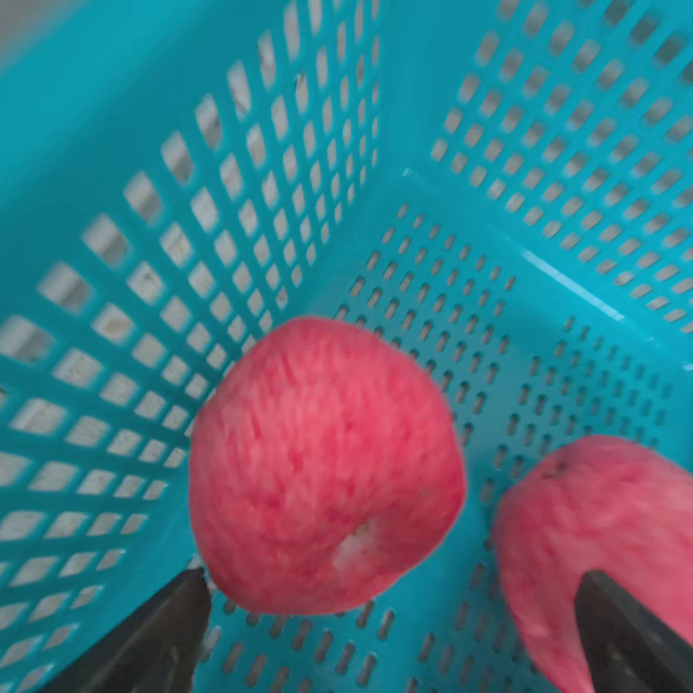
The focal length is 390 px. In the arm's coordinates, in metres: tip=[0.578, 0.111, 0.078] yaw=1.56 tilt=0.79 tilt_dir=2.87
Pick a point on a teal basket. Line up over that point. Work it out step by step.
Teal basket: pixel (635, 179)
Spot straight below the gripper: (387, 572)
Offset right in the picture ≈ 0.098 m
Offset up in the picture ≈ 0.128 m
Picture right, in the arm's axes = (cos(yaw), sin(yaw)) = (cos(1.56), sin(1.56)) = (0.011, 1.000)
Picture up, in the arm's axes = (-sin(yaw), cos(yaw)) = (-1.000, 0.011)
Move = offset right × picture right + offset up × picture up = 0.098 × (0.011, 1.000) + 0.128 × (-1.000, 0.011) = (-0.127, 0.099) m
Target = tip + move = (0.578, 0.111) + (-0.127, 0.099) = (0.451, 0.210) m
Distance to move = √((-0.127)² + 0.099²) = 0.161 m
Lined up already (within 0.02 m)? 0.161 ≥ 0.02, so no
